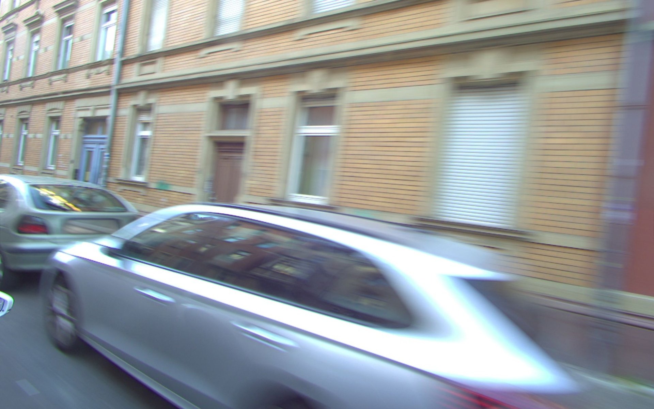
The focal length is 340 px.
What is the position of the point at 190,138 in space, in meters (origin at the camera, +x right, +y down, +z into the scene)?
(-3.43, -1.79, 8.37)

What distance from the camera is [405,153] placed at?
18.0 feet

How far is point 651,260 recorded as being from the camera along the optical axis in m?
3.88

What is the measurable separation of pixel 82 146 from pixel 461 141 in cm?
1260

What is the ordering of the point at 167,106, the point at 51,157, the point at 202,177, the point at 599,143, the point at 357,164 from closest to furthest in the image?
the point at 599,143, the point at 357,164, the point at 202,177, the point at 167,106, the point at 51,157

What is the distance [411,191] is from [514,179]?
1460 mm

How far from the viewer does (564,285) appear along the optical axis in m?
4.28

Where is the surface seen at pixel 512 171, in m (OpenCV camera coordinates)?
(2.65, -0.58, 4.84)

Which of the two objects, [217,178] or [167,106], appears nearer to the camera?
[217,178]

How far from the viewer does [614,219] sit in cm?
407

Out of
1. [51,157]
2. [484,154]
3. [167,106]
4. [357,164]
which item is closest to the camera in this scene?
[484,154]

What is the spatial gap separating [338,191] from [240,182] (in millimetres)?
2792

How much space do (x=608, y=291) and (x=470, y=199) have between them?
6.40 feet

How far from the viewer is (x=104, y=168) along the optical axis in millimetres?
10222

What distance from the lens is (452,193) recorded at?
5.26m

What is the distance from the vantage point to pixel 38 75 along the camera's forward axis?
44.9 feet

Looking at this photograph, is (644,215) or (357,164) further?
(357,164)

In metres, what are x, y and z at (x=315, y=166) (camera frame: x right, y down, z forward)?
(-0.28, -0.97, 7.14)

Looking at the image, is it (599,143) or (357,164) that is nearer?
(599,143)

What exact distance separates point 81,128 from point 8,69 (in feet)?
30.1

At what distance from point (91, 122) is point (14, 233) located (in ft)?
30.8

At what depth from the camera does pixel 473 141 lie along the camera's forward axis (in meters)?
5.15

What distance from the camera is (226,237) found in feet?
7.36
